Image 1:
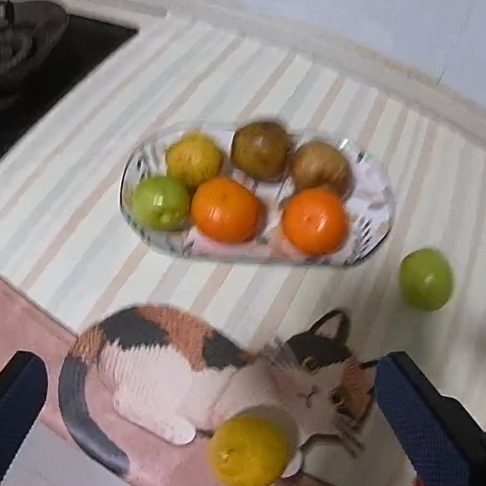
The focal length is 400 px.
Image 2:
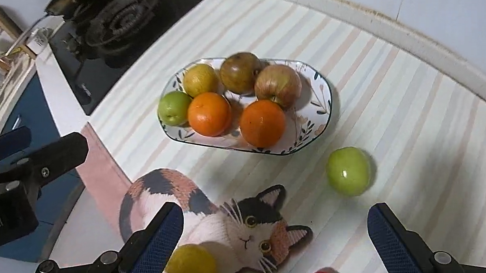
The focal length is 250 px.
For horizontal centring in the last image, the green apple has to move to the left.
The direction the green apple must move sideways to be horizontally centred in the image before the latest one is right.
